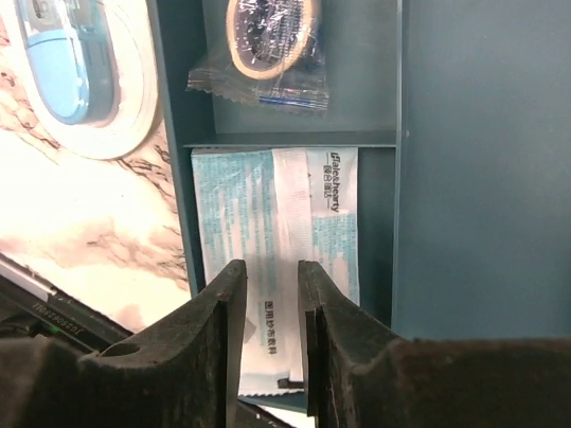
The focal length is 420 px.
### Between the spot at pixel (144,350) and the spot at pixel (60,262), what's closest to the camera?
the spot at pixel (144,350)

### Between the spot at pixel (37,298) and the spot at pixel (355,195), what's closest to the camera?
the spot at pixel (355,195)

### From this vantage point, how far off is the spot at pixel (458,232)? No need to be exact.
15 cm

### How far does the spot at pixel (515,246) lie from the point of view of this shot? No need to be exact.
15 cm

